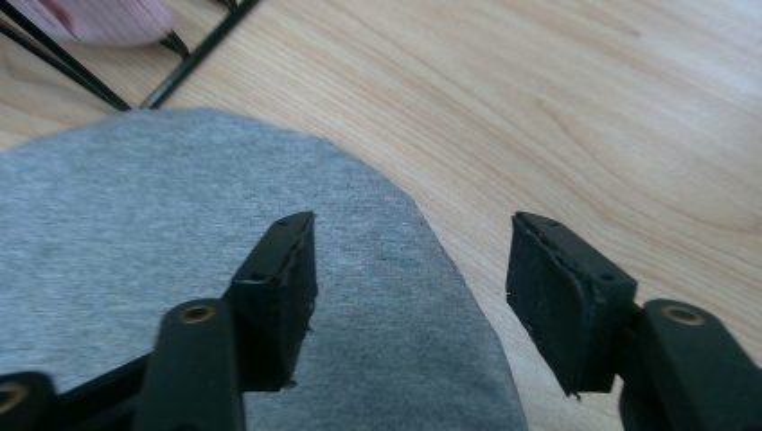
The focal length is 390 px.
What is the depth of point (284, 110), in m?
0.158
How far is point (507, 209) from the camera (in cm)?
14.9
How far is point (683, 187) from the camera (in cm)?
15.4
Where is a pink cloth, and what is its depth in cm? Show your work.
Position in the image: (117, 22)
Edge pixels: (33, 23), (171, 23)
Size in the image = 171 - 33 = 138 px
Actual size ~ 5.2 cm
Depth = focal length * actual size / size in the image = 390 * 5.2 / 138 = 14.7 cm
